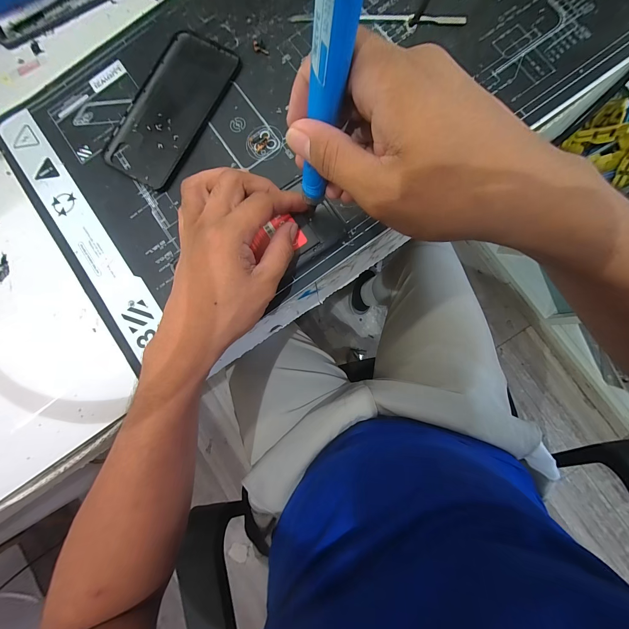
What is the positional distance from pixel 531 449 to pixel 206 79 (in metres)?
0.544

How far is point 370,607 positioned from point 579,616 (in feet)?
0.353

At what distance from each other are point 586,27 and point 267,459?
57.5 centimetres

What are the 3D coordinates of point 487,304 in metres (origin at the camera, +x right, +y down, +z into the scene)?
(0.622, -0.036, 1.029)

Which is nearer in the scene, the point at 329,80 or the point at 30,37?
the point at 329,80

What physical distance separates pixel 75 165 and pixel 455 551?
1.559 ft

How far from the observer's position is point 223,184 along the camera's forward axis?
0.214 meters

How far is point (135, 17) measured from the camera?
12.15 inches

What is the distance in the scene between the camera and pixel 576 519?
0.950 meters

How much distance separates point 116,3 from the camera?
1.022ft

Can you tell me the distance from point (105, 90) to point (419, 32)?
325 mm

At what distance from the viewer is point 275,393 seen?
1.435 ft

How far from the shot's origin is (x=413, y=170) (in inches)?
5.06

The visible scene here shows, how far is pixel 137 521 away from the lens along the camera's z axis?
0.212 m

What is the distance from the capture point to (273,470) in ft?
1.250

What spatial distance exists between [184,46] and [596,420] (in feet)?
4.601

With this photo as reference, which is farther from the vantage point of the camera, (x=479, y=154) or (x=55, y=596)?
(x=55, y=596)

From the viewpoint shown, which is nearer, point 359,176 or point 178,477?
point 359,176

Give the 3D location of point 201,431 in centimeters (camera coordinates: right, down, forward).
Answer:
(-41.2, 42.8, 104.8)

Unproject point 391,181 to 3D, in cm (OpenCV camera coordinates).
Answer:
(3.6, -6.2, 13.4)

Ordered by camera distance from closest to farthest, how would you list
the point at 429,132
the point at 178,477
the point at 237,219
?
the point at 429,132, the point at 237,219, the point at 178,477

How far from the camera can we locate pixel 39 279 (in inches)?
11.97

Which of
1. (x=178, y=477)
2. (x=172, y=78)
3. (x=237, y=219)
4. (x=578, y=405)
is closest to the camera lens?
(x=237, y=219)
